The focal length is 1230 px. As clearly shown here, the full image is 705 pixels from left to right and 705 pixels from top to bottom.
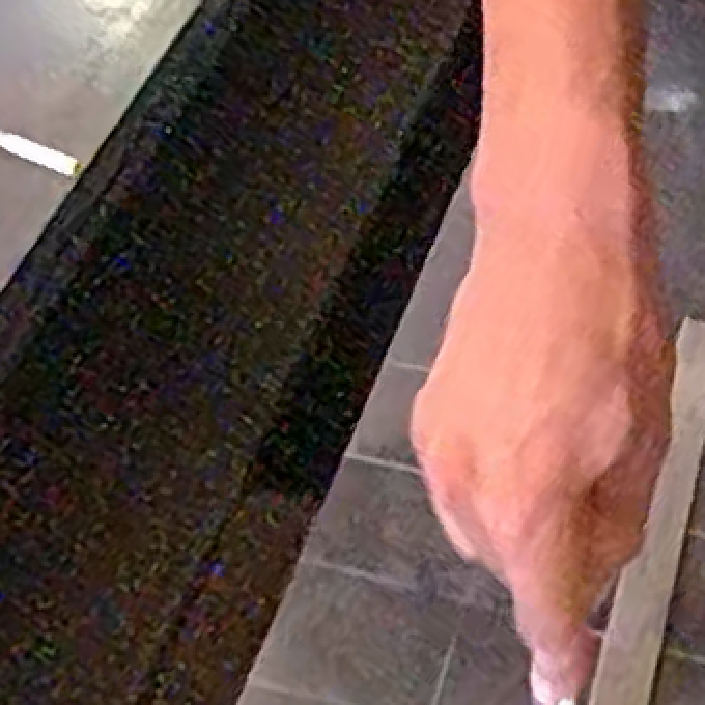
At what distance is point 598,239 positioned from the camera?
0.342m

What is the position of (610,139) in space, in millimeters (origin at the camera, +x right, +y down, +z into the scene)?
(74, -61, 344)

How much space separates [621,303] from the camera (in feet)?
1.124

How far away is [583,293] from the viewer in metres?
0.341

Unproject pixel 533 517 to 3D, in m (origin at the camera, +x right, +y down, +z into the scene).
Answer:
(0.050, 0.045, 0.342)

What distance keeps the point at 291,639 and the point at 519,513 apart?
0.175 meters

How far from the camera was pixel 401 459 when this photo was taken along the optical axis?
1.721 feet

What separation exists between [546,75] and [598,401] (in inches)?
3.86

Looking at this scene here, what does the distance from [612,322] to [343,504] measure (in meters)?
0.205

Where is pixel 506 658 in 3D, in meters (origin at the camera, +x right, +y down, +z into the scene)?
(0.058, 0.112, 0.467)

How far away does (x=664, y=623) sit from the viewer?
465 mm

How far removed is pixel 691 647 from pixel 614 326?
0.579ft

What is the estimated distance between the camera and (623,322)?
0.343 metres

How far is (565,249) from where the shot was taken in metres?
0.343

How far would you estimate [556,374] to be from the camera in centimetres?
34.1

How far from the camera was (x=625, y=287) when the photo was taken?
13.49 inches
